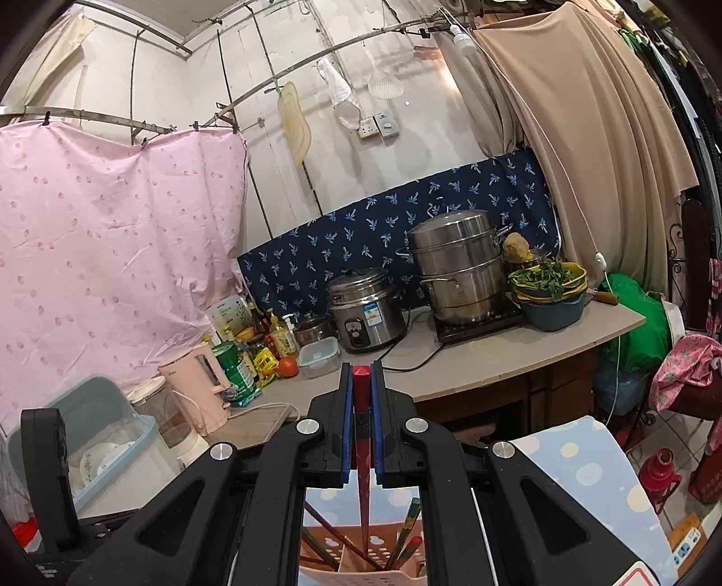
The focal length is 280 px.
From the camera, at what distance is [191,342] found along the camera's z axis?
2.948ft

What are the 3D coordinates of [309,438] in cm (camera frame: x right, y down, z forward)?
(-1.5, 3.8, 7.1)

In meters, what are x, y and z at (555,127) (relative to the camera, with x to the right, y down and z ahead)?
(0.724, -0.660, 0.704)

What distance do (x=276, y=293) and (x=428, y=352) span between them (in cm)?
80.0

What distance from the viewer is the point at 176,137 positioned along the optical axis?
85.3 centimetres

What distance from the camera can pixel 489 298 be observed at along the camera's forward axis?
0.775m

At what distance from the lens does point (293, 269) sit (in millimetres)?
1238

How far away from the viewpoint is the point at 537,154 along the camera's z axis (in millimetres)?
813

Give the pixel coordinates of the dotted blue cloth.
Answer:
(582, 473)

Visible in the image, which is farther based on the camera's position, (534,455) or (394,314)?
(394,314)

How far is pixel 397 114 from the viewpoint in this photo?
106.1 centimetres

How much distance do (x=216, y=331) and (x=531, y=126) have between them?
1.532 meters

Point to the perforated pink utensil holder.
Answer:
(361,561)

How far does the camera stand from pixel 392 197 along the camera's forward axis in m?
1.065

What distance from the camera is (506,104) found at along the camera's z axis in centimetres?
81.0

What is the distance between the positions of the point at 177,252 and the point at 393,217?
0.885m

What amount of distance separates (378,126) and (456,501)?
130.7cm

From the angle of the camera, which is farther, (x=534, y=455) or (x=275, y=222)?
(x=275, y=222)

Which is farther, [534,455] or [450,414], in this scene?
[450,414]
